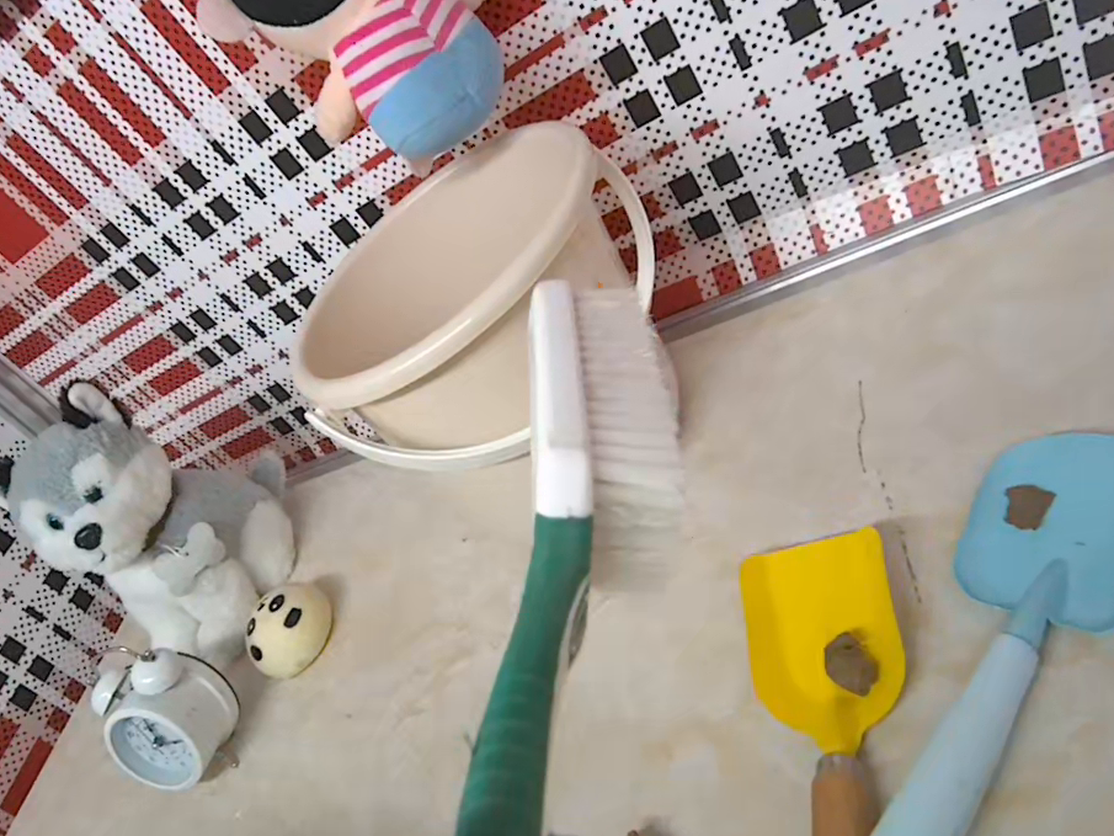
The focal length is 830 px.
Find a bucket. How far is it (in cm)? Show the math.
Position in the image: (409, 355)
Edge pixels: (352, 450), (601, 158)
Size in the image = √((601 − 352)² + (450 − 158)²) = 384 px
Real size ≈ 19.9 cm
Depth = focal length × real size ÷ size in the image = 830 × 19.9 ÷ 384 = 43.0 cm
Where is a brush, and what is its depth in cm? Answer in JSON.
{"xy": [606, 458], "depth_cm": 16.2}
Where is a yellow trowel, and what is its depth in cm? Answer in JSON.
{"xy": [827, 648], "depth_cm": 37.5}
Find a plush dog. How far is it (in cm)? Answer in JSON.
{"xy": [187, 539], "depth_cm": 65.1}
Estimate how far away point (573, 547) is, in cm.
14.3
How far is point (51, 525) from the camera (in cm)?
60.8
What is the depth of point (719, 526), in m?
0.475
